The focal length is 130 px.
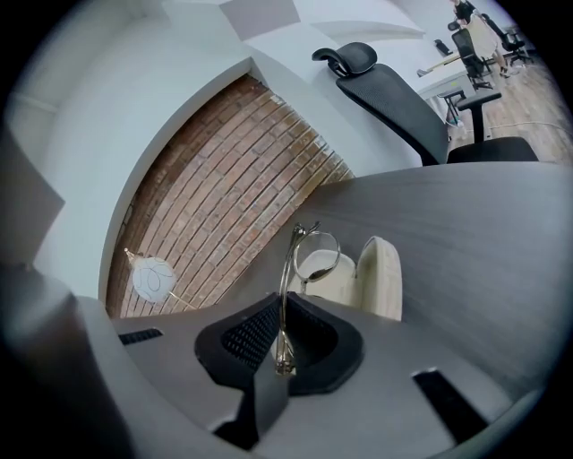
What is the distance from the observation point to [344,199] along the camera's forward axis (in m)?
0.369

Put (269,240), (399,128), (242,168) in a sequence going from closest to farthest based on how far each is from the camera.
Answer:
(399,128)
(242,168)
(269,240)

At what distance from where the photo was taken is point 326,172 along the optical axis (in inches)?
25.65

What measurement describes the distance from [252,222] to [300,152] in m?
0.406

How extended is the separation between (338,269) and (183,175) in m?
0.713

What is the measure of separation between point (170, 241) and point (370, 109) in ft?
3.132

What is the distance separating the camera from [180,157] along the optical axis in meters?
0.499

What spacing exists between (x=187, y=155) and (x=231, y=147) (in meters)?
0.215

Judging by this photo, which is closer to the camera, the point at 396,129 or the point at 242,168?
the point at 396,129

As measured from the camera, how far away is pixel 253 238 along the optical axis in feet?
2.086

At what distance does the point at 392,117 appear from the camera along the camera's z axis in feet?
0.881

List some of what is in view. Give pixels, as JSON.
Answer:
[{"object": "gold-rimmed glasses", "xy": [315, 254]}, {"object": "black office chair", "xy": [393, 99]}, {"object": "open cream glasses case", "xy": [380, 277]}]

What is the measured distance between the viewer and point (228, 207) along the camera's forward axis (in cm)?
58.9

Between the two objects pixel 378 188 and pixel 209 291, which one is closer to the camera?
pixel 378 188

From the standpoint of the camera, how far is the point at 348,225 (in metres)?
0.282

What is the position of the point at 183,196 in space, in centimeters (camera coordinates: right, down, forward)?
(-48.9, -13.2, 53.5)

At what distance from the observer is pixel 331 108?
423 mm

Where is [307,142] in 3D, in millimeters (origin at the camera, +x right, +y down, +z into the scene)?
(97, -411, 607)
